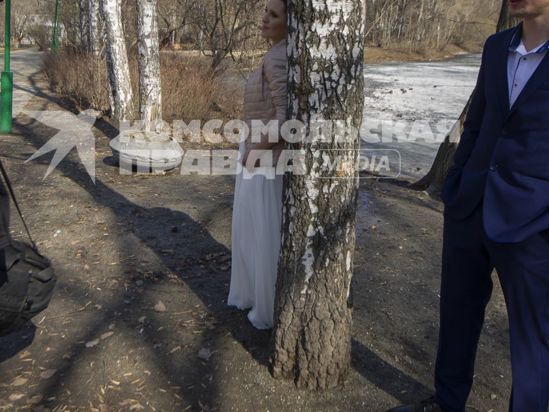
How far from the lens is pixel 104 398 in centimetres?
258

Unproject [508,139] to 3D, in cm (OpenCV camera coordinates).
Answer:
(87, -26, 210)

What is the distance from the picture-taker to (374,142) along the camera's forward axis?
10137 mm

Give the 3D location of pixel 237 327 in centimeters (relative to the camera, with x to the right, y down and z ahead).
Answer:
(-21, 66, 314)

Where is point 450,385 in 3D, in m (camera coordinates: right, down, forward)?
(0.73, 0.74, 2.45)

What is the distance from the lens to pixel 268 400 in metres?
2.58

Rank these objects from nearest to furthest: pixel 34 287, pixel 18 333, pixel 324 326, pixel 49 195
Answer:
pixel 34 287 < pixel 324 326 < pixel 18 333 < pixel 49 195

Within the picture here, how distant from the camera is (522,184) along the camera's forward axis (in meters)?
2.06

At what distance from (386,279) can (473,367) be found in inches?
55.8

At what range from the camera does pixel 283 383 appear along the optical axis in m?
2.68

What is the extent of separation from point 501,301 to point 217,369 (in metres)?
1.94

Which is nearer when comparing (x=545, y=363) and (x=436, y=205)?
(x=545, y=363)

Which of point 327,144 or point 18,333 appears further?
point 18,333

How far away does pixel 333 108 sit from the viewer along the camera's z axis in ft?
7.49

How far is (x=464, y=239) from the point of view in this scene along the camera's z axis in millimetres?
2280

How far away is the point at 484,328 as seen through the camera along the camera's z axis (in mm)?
3307

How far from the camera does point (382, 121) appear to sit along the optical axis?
12.5 metres

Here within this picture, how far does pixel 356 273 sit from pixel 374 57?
1307 inches

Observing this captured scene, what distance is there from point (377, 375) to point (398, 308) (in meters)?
0.75

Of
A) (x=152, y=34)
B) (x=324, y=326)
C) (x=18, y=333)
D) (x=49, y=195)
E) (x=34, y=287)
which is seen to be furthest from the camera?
(x=152, y=34)

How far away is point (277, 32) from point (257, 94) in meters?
0.40

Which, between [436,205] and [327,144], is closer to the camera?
[327,144]

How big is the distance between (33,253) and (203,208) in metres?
3.18
